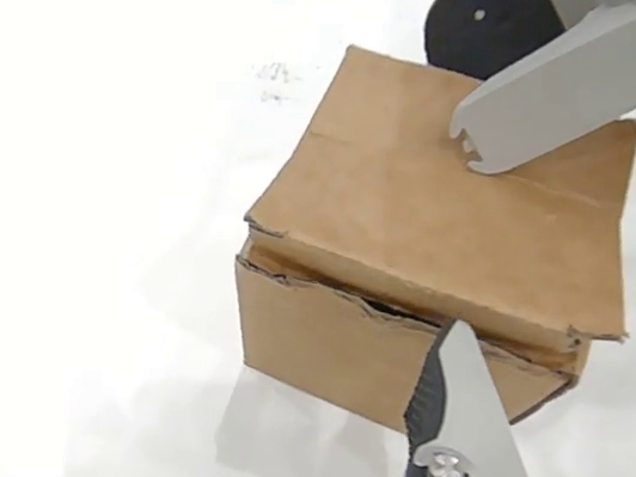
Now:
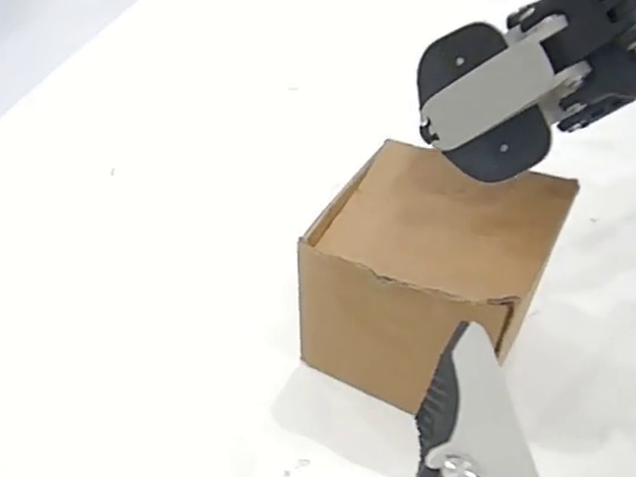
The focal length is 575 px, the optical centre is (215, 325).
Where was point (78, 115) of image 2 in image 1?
out of view
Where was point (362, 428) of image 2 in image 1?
[335, 439]
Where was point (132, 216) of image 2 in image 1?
out of view
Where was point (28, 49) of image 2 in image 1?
out of view
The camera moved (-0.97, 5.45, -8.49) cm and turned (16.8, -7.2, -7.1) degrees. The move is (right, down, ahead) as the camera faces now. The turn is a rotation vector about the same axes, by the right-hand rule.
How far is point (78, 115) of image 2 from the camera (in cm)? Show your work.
In image 1: out of view, so can't triangulate
Estimated depth: about 47.3 cm
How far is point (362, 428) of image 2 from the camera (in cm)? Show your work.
In image 1: (335, 439)
Lens distortion: small
Corrected for the turn = (335, 439) rotated by (-16.8, 7.2, 7.1) degrees = (403, 661)
Disparity in y = 661 - 428 = 233 px
Pixels from centre = 661 - 325 = 336 px
Depth = (focal length * move down - pixels from centre * move ahead) / disparity = (575 * 5.45 - 336 * (-8.49)) / 233 = (3133.75 - (-2852.64)) / 233 = 5986.39 / 233 = 25.7 cm
